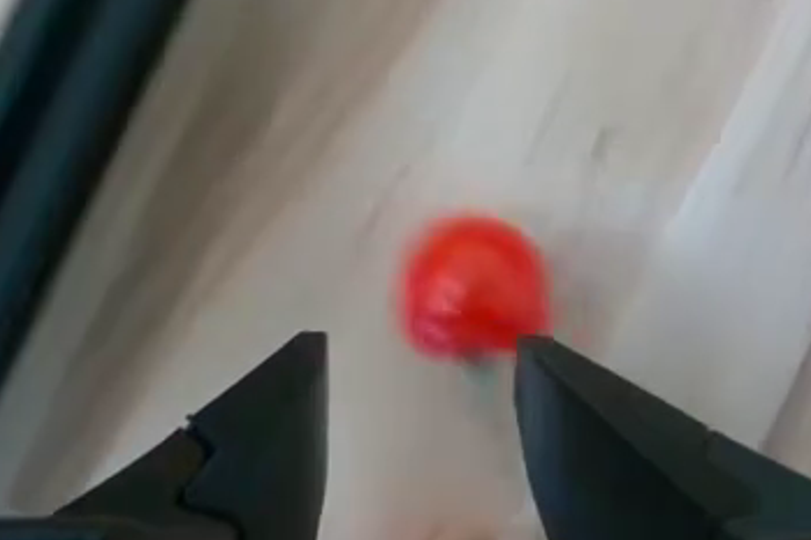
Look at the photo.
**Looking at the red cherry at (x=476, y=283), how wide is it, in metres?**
0.023m

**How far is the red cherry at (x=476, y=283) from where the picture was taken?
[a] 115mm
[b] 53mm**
a

